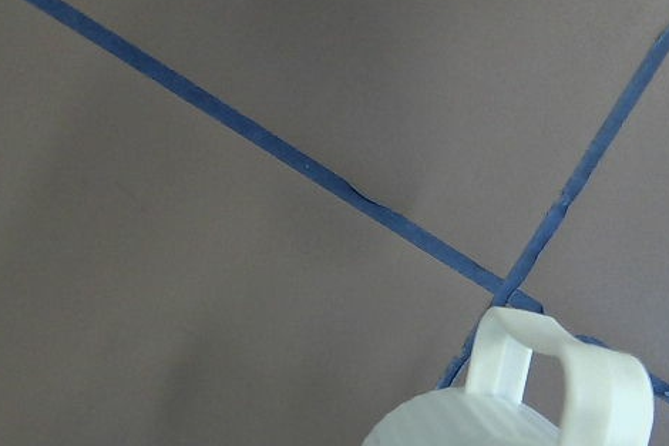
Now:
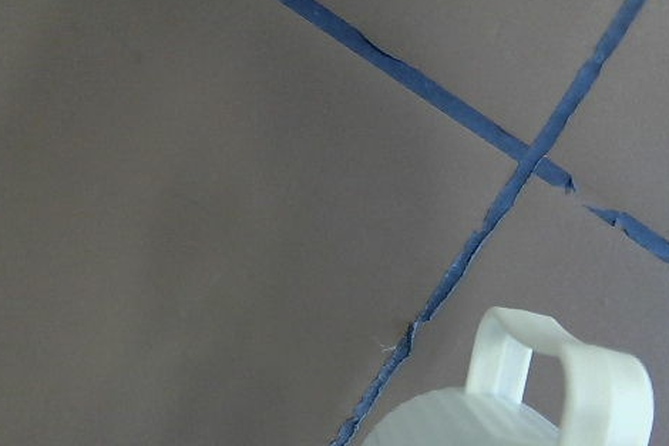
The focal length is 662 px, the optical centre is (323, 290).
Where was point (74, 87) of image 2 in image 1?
[83, 234]
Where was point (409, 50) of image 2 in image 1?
[391, 197]
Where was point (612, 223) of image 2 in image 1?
hidden
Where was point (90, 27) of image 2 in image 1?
[98, 180]
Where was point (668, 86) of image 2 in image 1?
[628, 224]
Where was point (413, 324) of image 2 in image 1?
hidden
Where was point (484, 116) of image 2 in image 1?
[461, 253]
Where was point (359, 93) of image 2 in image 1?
[346, 235]
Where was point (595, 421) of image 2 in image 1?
moved
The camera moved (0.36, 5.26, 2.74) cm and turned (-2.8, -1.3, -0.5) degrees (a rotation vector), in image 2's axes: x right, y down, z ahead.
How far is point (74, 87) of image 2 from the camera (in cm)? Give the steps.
Match in image 1: (83, 234)
Lens distortion: small
With the camera's turn undone = (83, 234) rotated by (2.8, 1.3, 0.5) degrees = (99, 200)
Shift in y = 200 - 87 = 113 px
Pixels from centre = 200 - 290 = -90 px
Depth = (focal length · move down - pixels from centre · move ahead) / shift = (662 · 5.26 - (-90) · 2.74) / 113 = (3482.12 - (-246.6)) / 113 = 3728.72 / 113 = 33.0 cm
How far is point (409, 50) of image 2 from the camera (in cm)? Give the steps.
Match in image 1: (391, 197)
Lens distortion: small
With the camera's turn undone = (391, 197) rotated by (2.8, 1.3, 0.5) degrees = (408, 164)
Shift in y = 164 - 50 = 114 px
Pixels from centre = 164 - 290 = -126 px
Depth = (focal length · move down - pixels from centre · move ahead) / shift = (662 · 5.26 - (-126) · 2.74) / 114 = (3482.12 - (-345.24)) / 114 = 3827.36 / 114 = 33.6 cm
